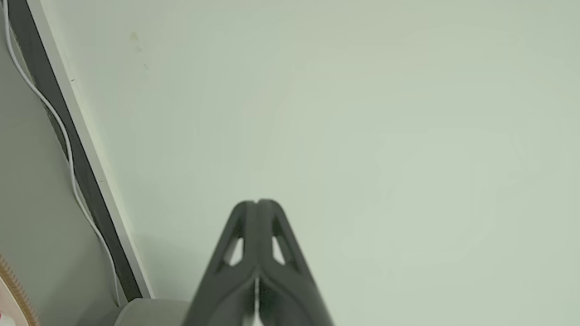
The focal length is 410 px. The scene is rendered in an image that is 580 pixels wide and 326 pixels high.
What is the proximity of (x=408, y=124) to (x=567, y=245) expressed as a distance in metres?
0.38

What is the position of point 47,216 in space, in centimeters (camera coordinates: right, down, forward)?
(-40.1, 8.7, 62.1)

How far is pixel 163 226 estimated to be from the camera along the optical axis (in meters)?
0.78

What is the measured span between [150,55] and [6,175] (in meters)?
0.28

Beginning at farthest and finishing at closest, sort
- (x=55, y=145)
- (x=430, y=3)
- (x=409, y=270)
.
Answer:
(x=409, y=270), (x=55, y=145), (x=430, y=3)

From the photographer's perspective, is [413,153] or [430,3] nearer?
[430,3]

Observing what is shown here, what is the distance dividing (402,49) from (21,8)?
0.54 m

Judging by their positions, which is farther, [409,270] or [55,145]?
[409,270]

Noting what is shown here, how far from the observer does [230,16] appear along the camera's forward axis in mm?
566

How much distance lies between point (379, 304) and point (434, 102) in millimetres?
451

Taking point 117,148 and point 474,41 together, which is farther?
point 117,148

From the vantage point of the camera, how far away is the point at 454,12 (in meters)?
0.55

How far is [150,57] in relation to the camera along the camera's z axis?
59.9 cm

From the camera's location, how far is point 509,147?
0.65 m

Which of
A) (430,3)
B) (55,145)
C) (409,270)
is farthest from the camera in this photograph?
(409,270)

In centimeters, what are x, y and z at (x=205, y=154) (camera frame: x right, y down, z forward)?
(-14.5, -1.4, 68.7)

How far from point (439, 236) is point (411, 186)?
0.406 ft

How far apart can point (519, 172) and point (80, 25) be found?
27.76 inches

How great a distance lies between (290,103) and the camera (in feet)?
2.07

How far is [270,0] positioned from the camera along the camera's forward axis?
0.56 meters

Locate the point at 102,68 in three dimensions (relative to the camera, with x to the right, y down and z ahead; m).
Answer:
(-0.292, -0.149, 0.611)

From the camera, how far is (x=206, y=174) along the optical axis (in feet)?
2.33

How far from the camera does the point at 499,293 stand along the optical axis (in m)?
0.81
